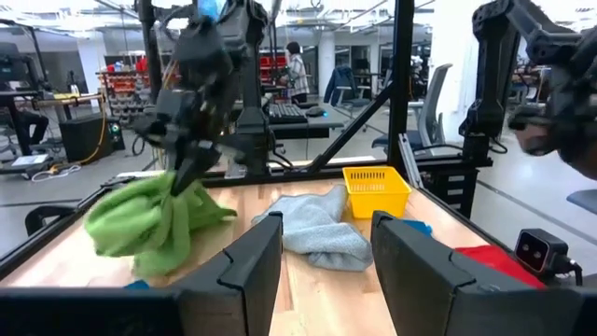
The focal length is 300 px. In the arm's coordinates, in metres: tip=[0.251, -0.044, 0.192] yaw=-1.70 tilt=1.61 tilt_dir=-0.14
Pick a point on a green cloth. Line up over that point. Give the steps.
Green cloth: pixel (142, 220)
Going straight down, the gripper lands: below the picture
Error right in the picture ≈ -0.216 m
Error up in the picture ≈ 0.244 m
Picture right, in the arm's axes = (cos(yaw), sin(yaw)) = (cos(-1.70), sin(-1.70)) = (-0.129, -0.992)
Picture up, in the arm's axes = (-sin(yaw), cos(yaw)) = (0.992, -0.129)
Move = error right * picture right + error up * picture up = -0.216 * (-0.129, -0.992) + 0.244 * (0.992, -0.129) = (0.270, 0.183) m
New position = tip + move = (0.251, -0.044) + (0.270, 0.183) = (0.521, 0.139) m
Length of the move = sqrt(0.270^2 + 0.183^2) = 0.326 m
Lined up before the move (within 0.02 m)? 0.326 >= 0.02, so no
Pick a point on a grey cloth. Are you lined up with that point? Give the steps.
Grey cloth: pixel (322, 238)
Going straight down, the gripper lands: below the picture
Error right in the picture ≈ 0.013 m
Error up in the picture ≈ 0.288 m
Picture right, in the arm's axes = (cos(yaw), sin(yaw)) = (cos(-1.70), sin(-1.70)) = (-0.129, -0.992)
Picture up, in the arm's axes = (-sin(yaw), cos(yaw)) = (0.992, -0.129)
Move = error right * picture right + error up * picture up = 0.013 * (-0.129, -0.992) + 0.288 * (0.992, -0.129) = (0.284, -0.050) m
New position = tip + move = (0.251, -0.044) + (0.284, -0.050) = (0.535, -0.094) m
Length of the move = sqrt(0.284^2 + (-0.050)^2) = 0.288 m
Lined up (within 0.02 m)? 0.288 >= 0.02, so no
